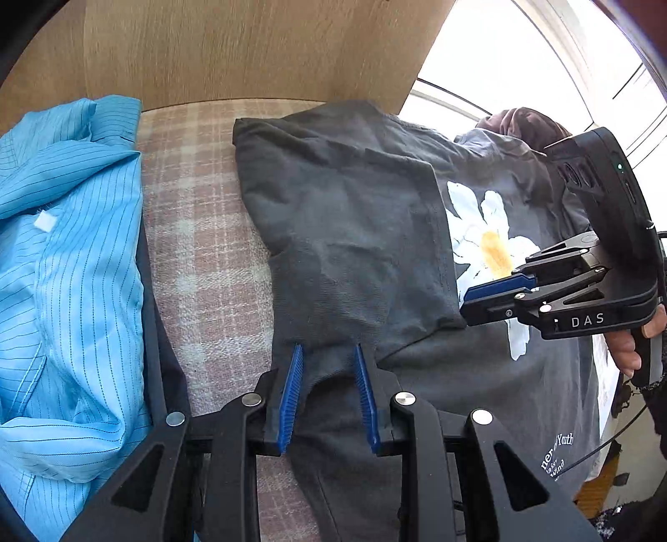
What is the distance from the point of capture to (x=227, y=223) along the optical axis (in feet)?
0.54

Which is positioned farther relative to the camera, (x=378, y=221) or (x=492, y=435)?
(x=378, y=221)

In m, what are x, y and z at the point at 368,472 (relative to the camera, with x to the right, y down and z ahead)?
(0.021, 0.110, 0.116)

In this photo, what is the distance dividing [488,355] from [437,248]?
0.329ft

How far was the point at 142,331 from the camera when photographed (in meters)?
0.10

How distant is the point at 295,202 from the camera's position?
0.567 feet

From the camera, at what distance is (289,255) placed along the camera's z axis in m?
0.15

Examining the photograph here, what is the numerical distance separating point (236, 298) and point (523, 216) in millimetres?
370

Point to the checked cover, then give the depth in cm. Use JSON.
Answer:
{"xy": [200, 234], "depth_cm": 15.5}

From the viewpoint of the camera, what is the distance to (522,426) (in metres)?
0.16

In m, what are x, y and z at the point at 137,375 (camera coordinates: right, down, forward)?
(-0.081, 0.041, 0.080)

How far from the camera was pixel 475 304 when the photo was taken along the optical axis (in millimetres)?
162

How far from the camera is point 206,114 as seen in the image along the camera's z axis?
0.20 meters

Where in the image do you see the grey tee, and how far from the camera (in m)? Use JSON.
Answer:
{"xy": [354, 234], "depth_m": 0.170}

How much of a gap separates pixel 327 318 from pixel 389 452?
8.5 centimetres

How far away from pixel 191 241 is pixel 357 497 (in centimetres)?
19.0

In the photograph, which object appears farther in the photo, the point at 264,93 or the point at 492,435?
the point at 264,93

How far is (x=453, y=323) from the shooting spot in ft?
0.56

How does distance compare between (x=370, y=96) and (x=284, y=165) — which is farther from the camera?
(x=370, y=96)
